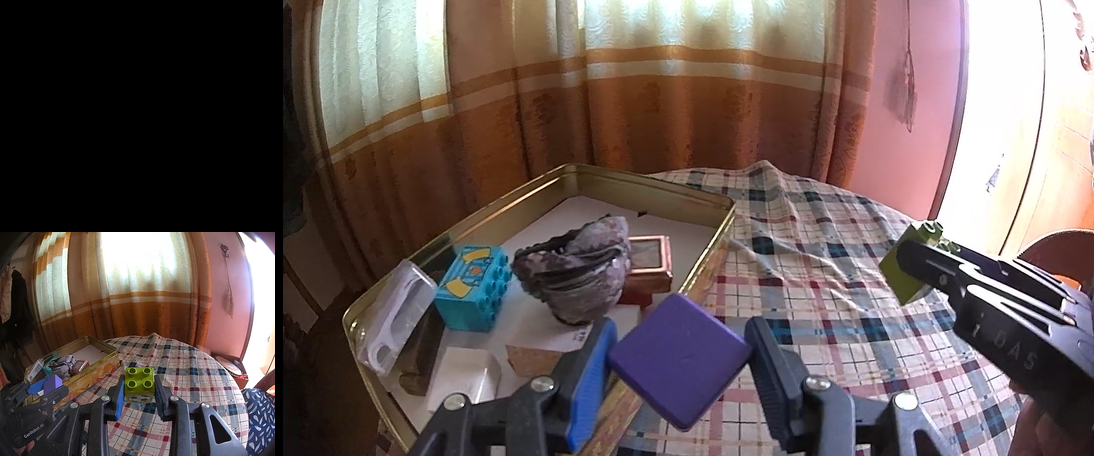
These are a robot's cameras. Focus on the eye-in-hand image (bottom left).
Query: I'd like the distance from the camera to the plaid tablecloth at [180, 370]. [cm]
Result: 24.7cm
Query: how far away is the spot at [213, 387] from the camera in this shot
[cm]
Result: 17.4cm
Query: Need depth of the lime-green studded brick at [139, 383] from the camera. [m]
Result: 0.100m
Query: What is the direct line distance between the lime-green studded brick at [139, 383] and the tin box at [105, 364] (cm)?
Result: 16.5cm
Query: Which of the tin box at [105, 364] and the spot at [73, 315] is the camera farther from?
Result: The spot at [73, 315]
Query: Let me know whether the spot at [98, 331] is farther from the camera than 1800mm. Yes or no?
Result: No
